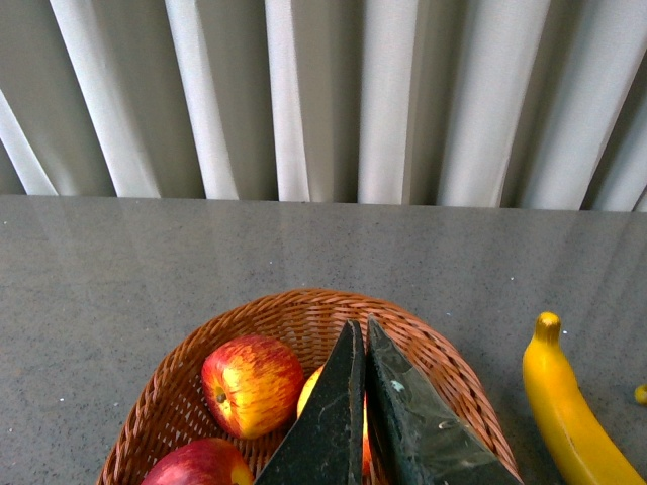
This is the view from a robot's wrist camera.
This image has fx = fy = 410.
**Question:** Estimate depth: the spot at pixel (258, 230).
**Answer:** Approximately 57.1 centimetres.

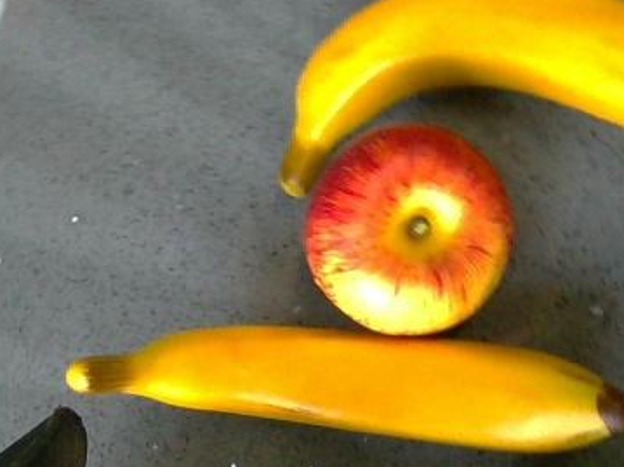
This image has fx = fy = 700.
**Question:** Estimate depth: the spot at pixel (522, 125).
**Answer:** Approximately 28.5 centimetres.

